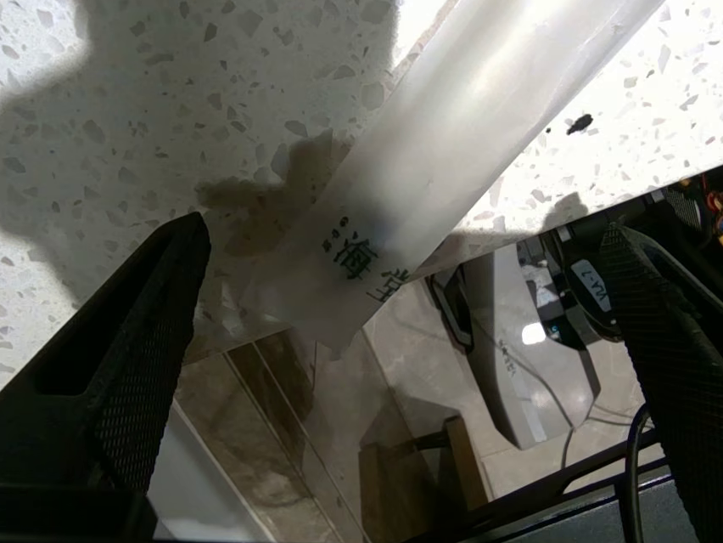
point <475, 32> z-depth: 114 mm.
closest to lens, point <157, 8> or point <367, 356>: Point <157, 8>.
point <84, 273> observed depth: 143 mm.
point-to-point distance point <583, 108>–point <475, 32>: 35 mm.
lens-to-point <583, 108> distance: 131 mm.
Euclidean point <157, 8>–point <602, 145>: 108 mm.
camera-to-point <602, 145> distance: 135 mm.
